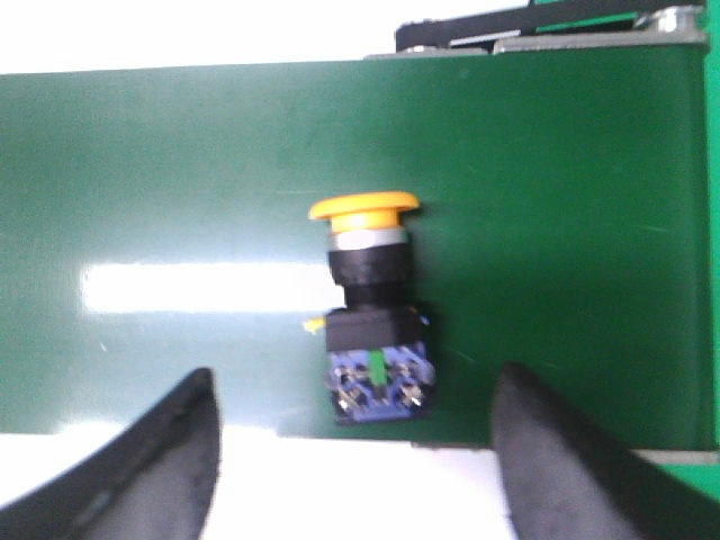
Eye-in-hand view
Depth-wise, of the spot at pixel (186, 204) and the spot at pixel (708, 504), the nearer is the spot at pixel (708, 504).
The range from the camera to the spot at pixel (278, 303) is 21.7 cm.
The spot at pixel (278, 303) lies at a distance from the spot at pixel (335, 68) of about 9.6 cm.
